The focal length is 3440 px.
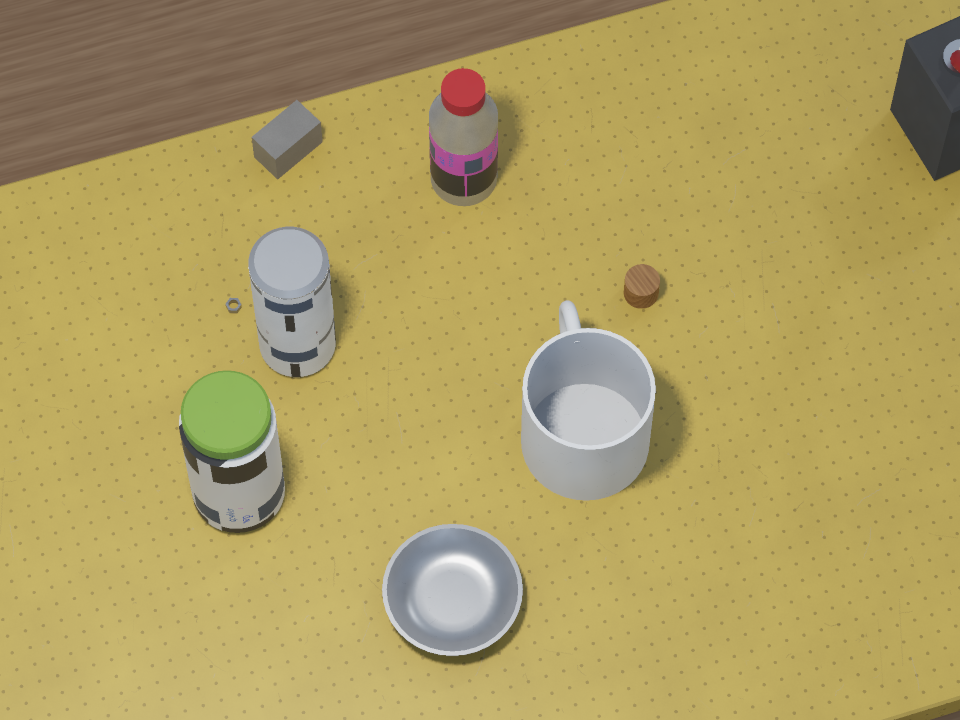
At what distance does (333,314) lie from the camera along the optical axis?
234.5 cm

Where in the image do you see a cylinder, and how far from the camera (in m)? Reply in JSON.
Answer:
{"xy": [641, 286], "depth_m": 2.384}

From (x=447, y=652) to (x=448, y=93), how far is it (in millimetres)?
376

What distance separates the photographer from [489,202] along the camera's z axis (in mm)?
2434

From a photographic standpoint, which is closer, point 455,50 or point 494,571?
point 494,571

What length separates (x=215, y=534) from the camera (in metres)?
2.329

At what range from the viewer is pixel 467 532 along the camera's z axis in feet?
7.585

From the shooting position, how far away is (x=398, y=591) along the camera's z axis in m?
2.302

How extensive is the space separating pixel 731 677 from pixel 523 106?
452mm

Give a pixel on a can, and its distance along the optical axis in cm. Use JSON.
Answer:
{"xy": [292, 301], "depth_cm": 226.3}

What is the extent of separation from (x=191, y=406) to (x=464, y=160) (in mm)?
287

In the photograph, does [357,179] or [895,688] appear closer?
[895,688]

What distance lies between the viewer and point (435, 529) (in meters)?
2.311

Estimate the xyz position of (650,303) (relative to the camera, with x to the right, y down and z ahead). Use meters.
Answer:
(0.119, -0.039, 2.396)

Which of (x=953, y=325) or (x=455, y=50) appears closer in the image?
(x=953, y=325)

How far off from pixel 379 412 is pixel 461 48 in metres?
1.154

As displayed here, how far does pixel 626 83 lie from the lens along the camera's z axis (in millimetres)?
2474

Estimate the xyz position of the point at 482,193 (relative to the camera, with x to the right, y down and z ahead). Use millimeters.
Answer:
(2, -117, 2423)

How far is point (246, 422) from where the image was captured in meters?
2.210
